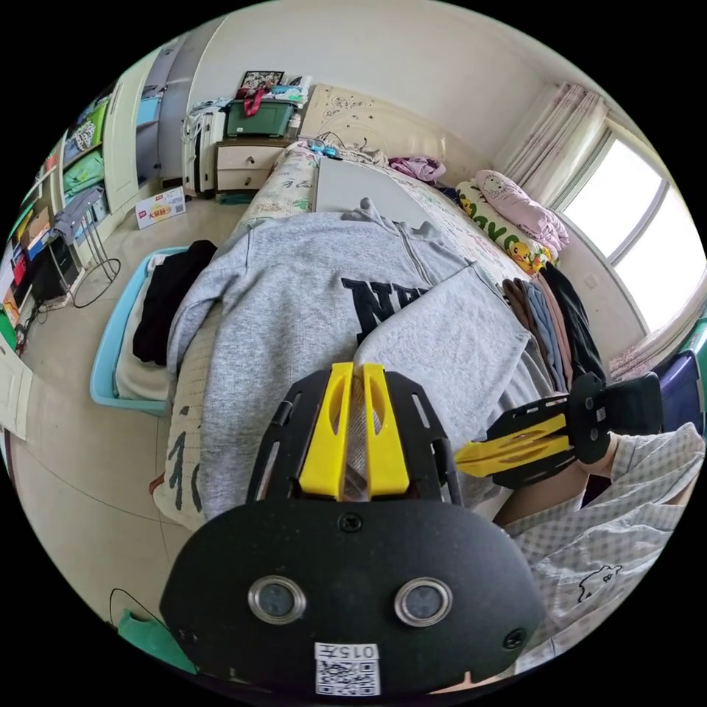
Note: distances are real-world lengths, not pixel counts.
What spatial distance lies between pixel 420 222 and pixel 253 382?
0.701m

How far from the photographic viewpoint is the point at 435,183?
4.415ft

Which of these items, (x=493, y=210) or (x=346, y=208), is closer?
(x=346, y=208)

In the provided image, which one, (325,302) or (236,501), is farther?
(325,302)

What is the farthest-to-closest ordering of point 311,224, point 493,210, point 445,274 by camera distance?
1. point 493,210
2. point 445,274
3. point 311,224

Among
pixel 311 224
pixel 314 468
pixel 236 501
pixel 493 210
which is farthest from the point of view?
pixel 493 210

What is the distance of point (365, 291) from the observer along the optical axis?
0.280 meters

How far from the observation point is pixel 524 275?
0.917 metres

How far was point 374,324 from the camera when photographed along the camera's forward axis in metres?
0.254

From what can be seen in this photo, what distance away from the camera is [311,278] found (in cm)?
26.0

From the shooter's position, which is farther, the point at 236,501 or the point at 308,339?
the point at 308,339

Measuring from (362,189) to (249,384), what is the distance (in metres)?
0.785

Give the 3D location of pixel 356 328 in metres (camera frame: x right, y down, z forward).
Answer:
(-0.001, -0.036, 0.239)

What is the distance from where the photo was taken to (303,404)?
0.297ft

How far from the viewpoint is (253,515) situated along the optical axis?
0.045m

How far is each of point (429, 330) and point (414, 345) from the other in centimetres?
4.9

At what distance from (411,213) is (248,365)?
0.730 m

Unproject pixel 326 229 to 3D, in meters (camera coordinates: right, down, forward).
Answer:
(-0.056, -0.240, 0.334)

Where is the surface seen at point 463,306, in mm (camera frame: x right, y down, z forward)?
(197, -99, 346)

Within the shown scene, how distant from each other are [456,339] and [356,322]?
0.159m

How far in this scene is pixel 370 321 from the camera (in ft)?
0.835

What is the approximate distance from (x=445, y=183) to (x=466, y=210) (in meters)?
0.548

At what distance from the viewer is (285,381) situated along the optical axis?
0.569ft
